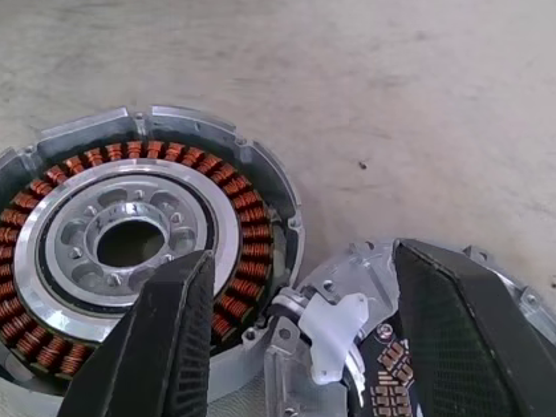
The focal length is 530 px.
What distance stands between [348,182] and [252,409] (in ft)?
0.294

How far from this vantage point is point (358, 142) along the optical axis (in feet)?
0.675

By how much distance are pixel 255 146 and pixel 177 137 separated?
0.028 metres

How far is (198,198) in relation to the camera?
0.147 m

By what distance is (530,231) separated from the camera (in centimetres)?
18.1

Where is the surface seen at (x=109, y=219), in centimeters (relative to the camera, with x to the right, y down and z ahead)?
(-4.7, 0.3, 14.4)

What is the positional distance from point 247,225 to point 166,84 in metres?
0.100

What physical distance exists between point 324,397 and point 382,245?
1.74 inches

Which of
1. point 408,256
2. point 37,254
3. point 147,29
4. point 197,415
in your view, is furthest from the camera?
point 147,29

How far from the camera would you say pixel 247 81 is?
0.736 ft

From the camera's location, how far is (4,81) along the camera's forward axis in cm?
21.6

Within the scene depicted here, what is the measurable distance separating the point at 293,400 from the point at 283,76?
0.153m

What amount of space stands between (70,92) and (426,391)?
0.185 meters

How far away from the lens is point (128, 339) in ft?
0.224

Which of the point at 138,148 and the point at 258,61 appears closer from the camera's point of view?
the point at 138,148

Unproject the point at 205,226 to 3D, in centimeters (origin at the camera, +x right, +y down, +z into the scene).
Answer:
(-2.0, 0.5, 14.1)

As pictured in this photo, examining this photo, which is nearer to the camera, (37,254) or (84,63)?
(37,254)

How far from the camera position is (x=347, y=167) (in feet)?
0.644

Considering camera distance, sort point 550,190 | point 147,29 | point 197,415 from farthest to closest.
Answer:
point 147,29 → point 550,190 → point 197,415

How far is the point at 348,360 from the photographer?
0.117 metres

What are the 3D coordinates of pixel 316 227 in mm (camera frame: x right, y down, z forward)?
(13, 7, 178)

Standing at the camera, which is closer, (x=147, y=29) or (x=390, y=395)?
(x=390, y=395)

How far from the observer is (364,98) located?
0.222 m
